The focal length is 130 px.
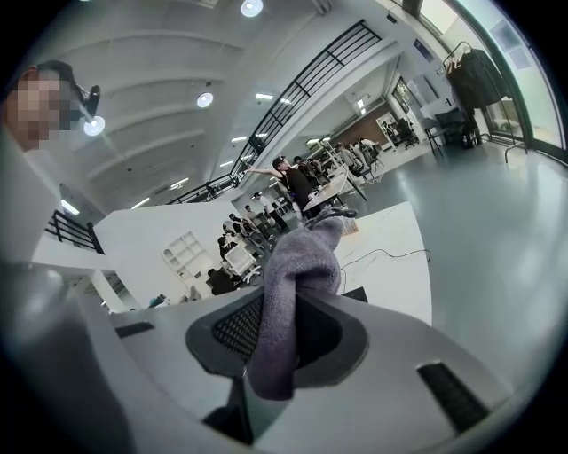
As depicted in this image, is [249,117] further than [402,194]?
Yes

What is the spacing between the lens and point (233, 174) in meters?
6.60

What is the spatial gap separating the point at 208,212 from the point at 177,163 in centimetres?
440.5

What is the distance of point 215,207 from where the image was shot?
4.29 meters

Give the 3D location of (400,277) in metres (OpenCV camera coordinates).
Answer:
(0.320, 0.149, 0.275)

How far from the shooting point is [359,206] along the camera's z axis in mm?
2623

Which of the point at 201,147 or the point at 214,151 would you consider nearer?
the point at 201,147

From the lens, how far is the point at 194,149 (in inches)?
222.26

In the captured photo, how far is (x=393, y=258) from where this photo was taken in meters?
0.34

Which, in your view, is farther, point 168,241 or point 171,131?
point 171,131

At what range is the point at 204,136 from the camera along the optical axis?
5.35 metres

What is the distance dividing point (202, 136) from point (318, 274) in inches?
305.42

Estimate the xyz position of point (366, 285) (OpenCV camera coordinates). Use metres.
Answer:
(0.252, 0.187, 0.340)

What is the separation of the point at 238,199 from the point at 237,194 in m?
0.26

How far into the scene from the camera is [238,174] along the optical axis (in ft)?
20.75

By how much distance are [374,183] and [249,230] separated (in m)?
3.82

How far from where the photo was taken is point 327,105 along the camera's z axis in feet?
9.18

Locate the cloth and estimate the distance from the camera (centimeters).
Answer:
[297, 276], 9.4 centimeters
